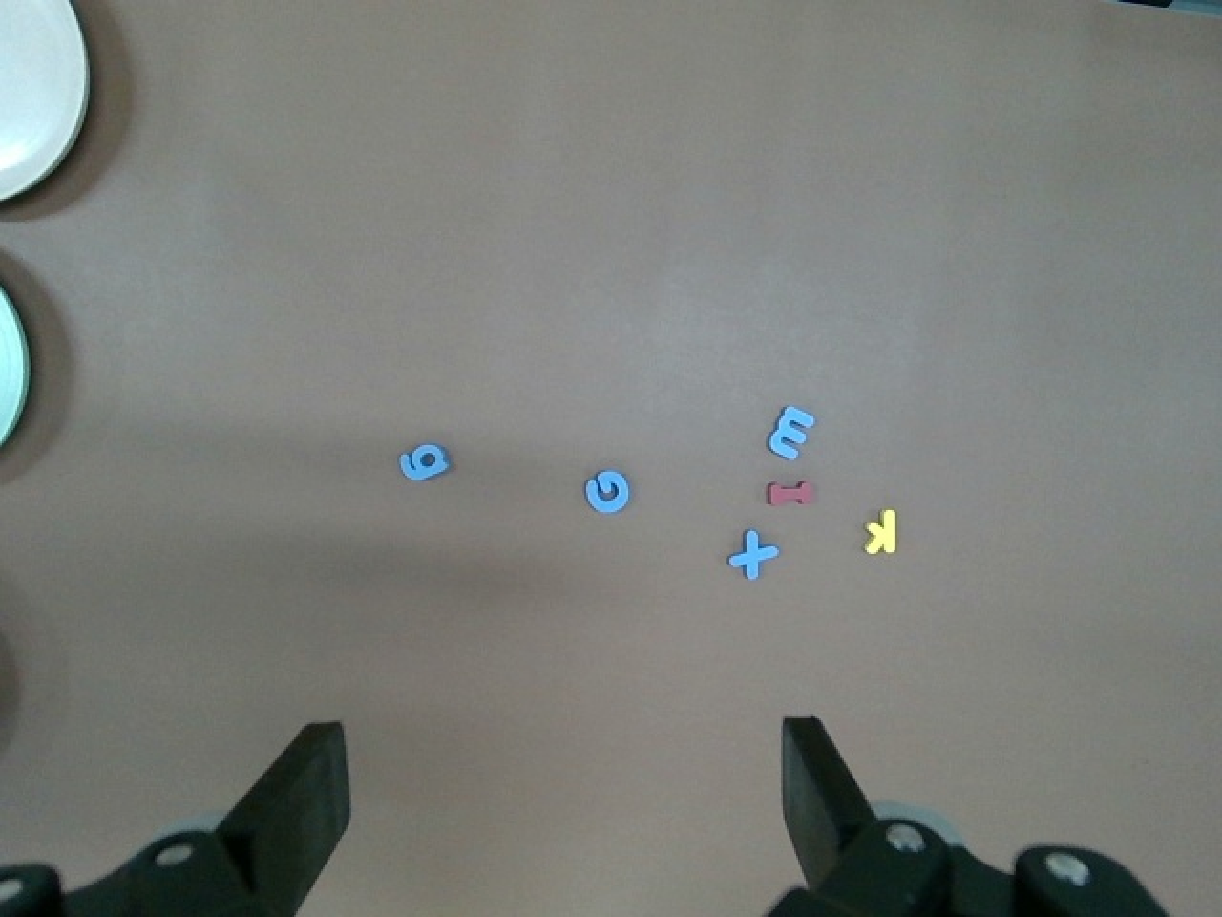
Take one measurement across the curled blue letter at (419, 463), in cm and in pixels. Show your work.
True size: about 3.7 cm
Opposite edges: (402, 471), (446, 453)
Apparent size = sqrt((446 - 402)^2 + (471 - 453)^2) = 48 px
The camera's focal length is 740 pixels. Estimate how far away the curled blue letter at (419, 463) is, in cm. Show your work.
Depth = focal length * true size / apparent size = 740 * 3.7 / 48 = 57.0 cm
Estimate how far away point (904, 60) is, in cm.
54.0
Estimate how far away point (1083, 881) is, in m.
0.09
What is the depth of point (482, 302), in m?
0.55
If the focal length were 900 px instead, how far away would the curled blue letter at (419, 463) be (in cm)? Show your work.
Depth = focal length * true size / apparent size = 900 * 3.7 / 48 = 69.4 cm
